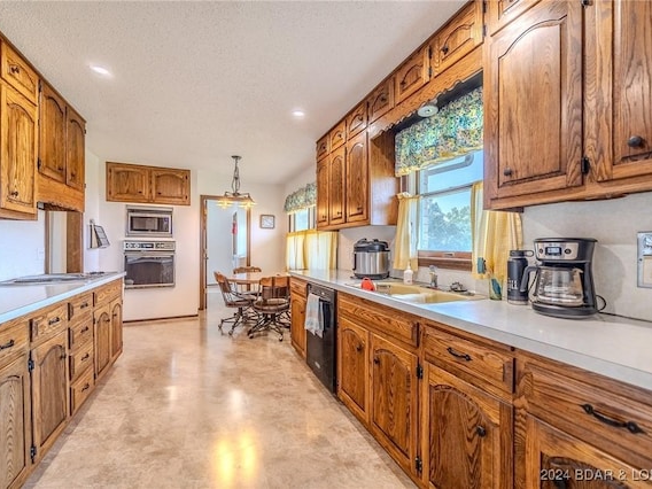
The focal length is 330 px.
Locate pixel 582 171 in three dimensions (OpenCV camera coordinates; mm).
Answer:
(930, -264, 1175)

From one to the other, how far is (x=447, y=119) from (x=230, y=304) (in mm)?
3791

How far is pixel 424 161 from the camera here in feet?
7.77

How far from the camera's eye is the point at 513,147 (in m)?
1.43

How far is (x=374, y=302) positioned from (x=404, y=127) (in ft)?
4.78

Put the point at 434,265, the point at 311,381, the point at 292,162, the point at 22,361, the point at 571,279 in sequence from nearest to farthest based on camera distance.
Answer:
the point at 571,279 → the point at 22,361 → the point at 434,265 → the point at 311,381 → the point at 292,162

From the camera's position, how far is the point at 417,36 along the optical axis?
1991 mm

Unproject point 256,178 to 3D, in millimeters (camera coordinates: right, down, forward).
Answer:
(-1253, -1204, 6131)

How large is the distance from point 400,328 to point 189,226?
4.62 m

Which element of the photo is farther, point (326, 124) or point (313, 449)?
point (326, 124)

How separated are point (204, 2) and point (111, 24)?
2.05 feet

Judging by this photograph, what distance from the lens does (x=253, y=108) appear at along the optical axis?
9.97 ft

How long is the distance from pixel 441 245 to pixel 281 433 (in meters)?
1.71

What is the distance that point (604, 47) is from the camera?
1090 millimetres

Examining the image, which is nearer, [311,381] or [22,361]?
[22,361]

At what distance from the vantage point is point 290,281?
3841 millimetres

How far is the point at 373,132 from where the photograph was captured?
2673 millimetres

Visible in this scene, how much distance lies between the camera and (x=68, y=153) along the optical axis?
10.1 ft

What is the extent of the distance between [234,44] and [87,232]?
3.58 meters

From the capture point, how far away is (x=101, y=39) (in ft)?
6.83

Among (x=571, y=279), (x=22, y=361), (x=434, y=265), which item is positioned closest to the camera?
(x=571, y=279)

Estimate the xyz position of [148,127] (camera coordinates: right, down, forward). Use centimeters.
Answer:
(-186, -123, 359)

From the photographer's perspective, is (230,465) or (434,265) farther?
(434,265)
